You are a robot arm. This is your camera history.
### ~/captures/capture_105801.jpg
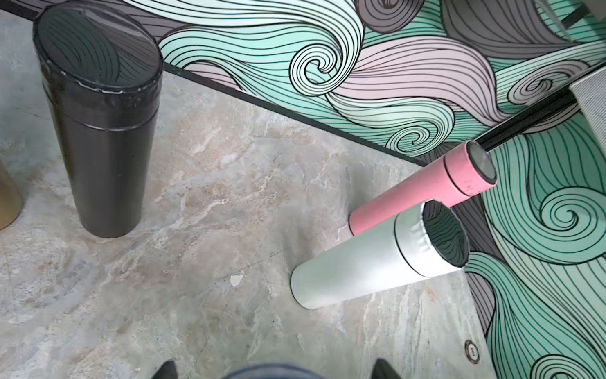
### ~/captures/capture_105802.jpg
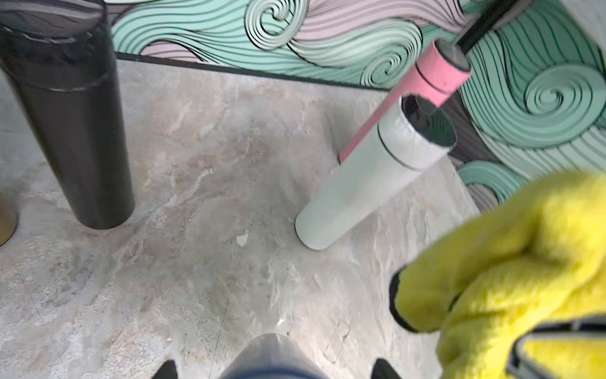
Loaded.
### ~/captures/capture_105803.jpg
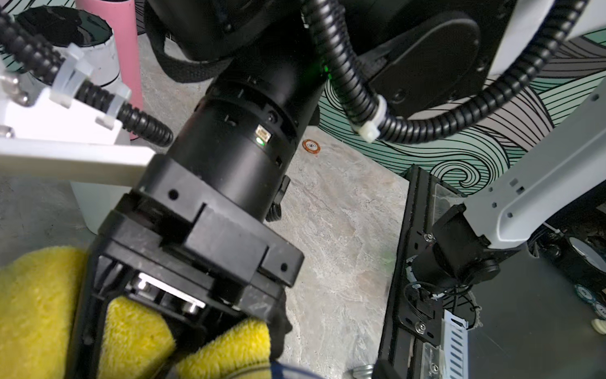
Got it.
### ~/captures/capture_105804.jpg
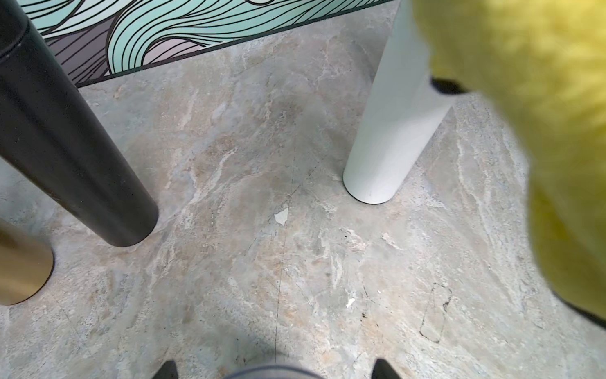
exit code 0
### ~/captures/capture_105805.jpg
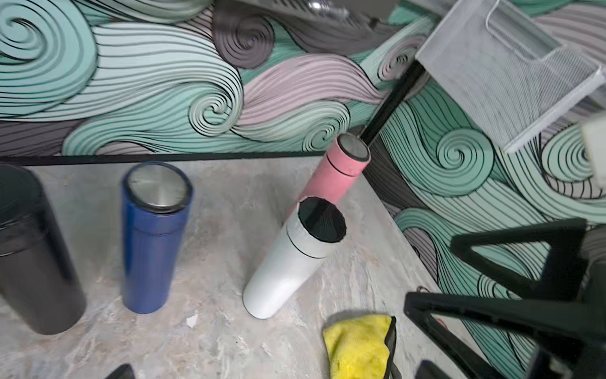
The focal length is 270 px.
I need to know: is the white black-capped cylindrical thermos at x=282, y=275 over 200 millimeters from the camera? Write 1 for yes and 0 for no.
1

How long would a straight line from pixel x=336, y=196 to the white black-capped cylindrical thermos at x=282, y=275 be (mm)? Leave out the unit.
180

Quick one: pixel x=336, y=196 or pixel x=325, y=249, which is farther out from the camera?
pixel x=336, y=196

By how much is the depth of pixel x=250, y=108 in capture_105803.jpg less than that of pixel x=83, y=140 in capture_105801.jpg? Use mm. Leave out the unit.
39

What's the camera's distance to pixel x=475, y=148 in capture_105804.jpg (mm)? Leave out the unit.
396

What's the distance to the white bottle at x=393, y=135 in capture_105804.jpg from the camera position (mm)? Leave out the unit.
252

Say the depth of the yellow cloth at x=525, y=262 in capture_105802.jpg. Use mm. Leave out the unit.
113

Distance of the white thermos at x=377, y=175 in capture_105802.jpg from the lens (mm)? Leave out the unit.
288

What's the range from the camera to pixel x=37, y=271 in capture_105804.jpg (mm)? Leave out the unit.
240

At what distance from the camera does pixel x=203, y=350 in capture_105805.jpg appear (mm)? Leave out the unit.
369

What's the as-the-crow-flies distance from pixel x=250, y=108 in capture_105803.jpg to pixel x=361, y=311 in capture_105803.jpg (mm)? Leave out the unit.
352

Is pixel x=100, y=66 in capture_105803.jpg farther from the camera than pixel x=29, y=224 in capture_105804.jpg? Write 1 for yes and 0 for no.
0

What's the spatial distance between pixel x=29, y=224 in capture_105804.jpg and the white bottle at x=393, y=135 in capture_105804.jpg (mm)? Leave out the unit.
398

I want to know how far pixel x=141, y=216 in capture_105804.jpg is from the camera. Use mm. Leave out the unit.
267

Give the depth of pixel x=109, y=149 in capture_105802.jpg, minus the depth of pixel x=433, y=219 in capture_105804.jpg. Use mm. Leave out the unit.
-117

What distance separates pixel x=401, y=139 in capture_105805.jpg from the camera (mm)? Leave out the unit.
808

